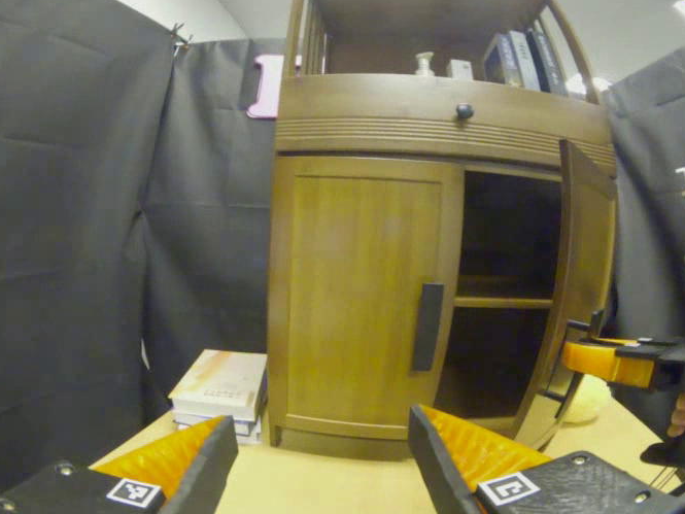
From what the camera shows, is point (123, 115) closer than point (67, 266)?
No

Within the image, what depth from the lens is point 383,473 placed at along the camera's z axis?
1.699 ft

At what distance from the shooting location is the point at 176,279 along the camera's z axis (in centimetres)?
102.2

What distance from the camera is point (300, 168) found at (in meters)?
0.485

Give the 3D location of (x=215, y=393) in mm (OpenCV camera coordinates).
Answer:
(-260, 327, 594)

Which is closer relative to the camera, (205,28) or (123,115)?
(123,115)

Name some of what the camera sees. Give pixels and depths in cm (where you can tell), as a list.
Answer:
- inner shelf (503, 301): 50.4 cm
- shoe cabinet (433, 127): 45.5 cm
- pale desk (319, 508)

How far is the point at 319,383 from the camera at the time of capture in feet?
1.779

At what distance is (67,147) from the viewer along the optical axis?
621 millimetres

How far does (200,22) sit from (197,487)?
8.006 feet

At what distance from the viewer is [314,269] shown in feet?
1.669

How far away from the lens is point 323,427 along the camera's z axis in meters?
0.555

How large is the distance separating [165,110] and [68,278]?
2.470 ft

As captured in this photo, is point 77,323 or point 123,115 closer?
point 77,323

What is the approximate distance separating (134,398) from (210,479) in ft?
3.550

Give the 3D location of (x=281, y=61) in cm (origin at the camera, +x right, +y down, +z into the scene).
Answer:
(-21.1, -81.9, 99.3)

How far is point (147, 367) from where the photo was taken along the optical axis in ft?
3.402

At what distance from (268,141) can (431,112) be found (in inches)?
27.96
